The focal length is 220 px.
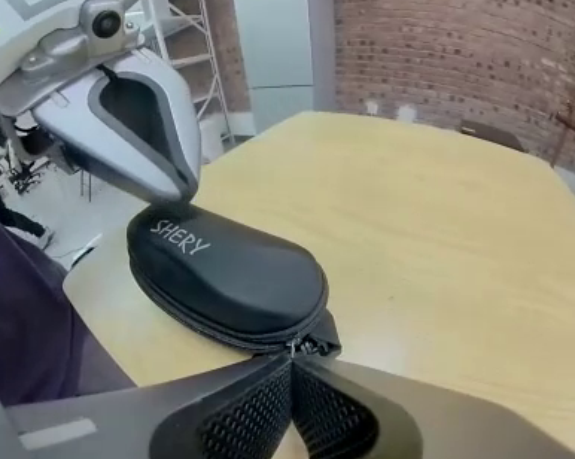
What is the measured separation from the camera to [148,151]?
10.9cm

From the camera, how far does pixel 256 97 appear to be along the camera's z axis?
1.52 meters

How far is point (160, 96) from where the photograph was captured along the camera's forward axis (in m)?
0.12

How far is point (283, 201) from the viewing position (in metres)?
0.24

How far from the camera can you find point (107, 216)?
1806mm

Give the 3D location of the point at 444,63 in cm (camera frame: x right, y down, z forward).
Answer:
(111.3, -120.8, 121.7)

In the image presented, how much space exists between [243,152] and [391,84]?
5.787 feet

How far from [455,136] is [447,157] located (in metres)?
0.14

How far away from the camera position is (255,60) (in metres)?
1.33

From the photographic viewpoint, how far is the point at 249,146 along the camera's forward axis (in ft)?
1.24

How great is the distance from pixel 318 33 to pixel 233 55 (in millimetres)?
1109

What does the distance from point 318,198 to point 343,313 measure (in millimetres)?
133

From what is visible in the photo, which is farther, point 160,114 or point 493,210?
point 493,210

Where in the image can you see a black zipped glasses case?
[227, 273]

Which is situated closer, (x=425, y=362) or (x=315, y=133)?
(x=425, y=362)

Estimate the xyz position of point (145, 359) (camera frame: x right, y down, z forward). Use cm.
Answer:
(-9.4, 8.4, 12.0)

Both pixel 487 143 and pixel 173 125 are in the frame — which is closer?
pixel 173 125

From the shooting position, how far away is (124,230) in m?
0.23
